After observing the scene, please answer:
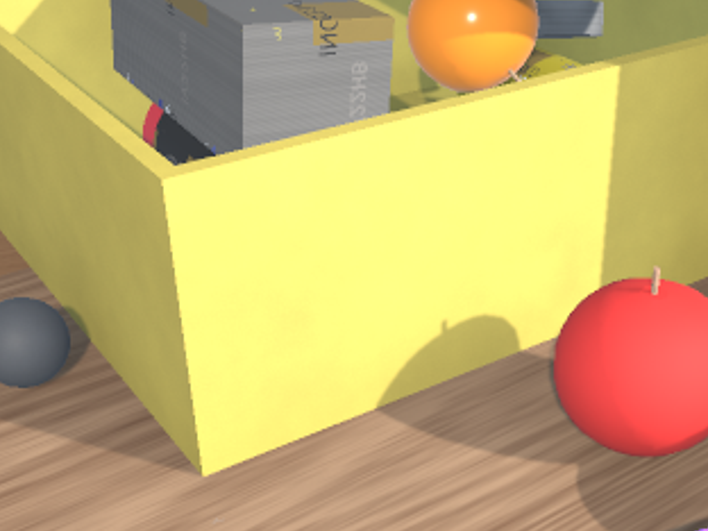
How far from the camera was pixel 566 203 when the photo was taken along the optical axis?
1.526 feet

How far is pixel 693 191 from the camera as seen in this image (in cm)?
50.7

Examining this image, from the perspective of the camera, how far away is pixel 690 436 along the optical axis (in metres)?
0.393

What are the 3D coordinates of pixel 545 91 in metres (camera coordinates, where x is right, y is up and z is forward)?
(0.074, 0.067, 0.434)

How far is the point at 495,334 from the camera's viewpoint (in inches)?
18.68

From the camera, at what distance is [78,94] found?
1.425 feet

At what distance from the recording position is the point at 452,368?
46.9cm

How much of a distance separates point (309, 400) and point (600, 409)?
0.367 feet

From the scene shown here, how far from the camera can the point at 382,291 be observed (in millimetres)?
431

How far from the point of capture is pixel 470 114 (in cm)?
41.9

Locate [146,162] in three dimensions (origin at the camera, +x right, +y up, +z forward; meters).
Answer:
(-0.067, 0.033, 0.376)

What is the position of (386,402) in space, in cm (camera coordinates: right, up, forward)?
(1.3, -5.6, 45.6)

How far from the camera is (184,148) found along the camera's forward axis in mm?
582
